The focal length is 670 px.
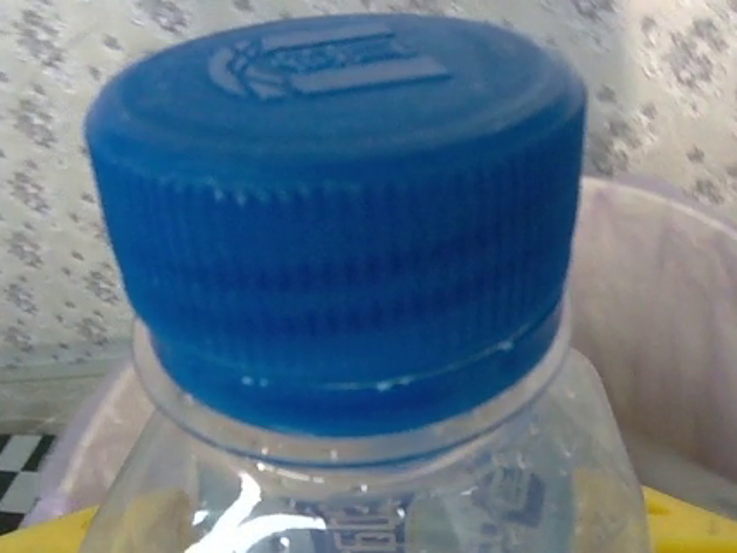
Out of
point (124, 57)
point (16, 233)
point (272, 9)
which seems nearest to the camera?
point (272, 9)

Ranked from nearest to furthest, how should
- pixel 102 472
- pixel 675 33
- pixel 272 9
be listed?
1. pixel 102 472
2. pixel 675 33
3. pixel 272 9

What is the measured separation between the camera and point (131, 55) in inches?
20.21

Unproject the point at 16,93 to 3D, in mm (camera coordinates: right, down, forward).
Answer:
(-298, -154, 556)

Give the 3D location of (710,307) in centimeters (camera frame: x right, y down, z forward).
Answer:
(12.7, 1.1, 25.2)

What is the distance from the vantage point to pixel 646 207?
25.8 centimetres

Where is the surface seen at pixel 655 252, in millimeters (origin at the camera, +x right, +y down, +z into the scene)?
(112, -10, 265)

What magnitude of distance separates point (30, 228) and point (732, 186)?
0.64m

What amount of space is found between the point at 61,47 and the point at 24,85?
0.06 meters

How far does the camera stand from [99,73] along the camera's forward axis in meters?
0.53

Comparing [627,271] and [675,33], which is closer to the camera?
[627,271]

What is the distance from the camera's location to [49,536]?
7.5cm

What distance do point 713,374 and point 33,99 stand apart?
0.55m

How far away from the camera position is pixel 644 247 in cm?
26.9

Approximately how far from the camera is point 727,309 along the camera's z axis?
0.799 ft

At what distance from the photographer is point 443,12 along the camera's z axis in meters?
0.45

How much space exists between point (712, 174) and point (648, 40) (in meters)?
0.12

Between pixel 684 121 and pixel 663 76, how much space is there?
40 mm

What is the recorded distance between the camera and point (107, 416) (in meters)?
0.26

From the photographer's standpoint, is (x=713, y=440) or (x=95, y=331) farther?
(x=95, y=331)

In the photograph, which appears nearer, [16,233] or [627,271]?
[627,271]

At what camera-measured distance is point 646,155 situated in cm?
50.3

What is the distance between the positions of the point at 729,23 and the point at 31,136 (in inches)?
21.84
